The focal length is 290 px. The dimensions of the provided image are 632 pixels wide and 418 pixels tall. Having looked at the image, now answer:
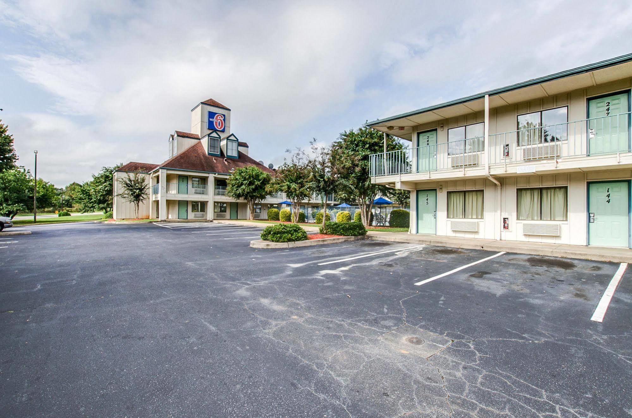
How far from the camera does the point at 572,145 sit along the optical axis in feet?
36.6

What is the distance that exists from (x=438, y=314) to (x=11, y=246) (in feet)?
50.7

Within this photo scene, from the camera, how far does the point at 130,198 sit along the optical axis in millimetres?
33969

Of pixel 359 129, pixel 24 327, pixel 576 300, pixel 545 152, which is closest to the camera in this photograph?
pixel 24 327

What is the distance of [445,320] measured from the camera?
13.9 ft

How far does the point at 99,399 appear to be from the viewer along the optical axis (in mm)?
2453

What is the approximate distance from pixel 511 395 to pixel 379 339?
4.63 feet

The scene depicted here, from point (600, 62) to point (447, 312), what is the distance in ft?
35.0

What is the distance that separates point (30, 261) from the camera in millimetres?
8242

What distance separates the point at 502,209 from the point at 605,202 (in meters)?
3.28

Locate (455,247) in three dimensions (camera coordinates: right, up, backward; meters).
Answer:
(5.63, -1.56, -11.79)

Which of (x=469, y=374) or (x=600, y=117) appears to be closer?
(x=469, y=374)

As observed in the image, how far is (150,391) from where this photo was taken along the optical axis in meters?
2.56

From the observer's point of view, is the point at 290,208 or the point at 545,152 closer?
the point at 545,152

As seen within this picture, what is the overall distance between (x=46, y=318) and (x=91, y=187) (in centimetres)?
5088

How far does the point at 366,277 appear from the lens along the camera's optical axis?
6730mm

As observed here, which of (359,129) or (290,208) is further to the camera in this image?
(290,208)

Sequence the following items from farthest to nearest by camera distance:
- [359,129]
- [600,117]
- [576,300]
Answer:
[359,129], [600,117], [576,300]

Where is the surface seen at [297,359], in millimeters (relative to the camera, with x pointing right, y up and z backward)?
(-198, -1603, -3105)

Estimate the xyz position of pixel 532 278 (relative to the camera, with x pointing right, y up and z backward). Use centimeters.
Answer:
(496, -160, -669)

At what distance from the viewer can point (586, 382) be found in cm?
274

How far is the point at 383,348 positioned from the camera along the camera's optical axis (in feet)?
11.1

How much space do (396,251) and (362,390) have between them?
27.5 feet
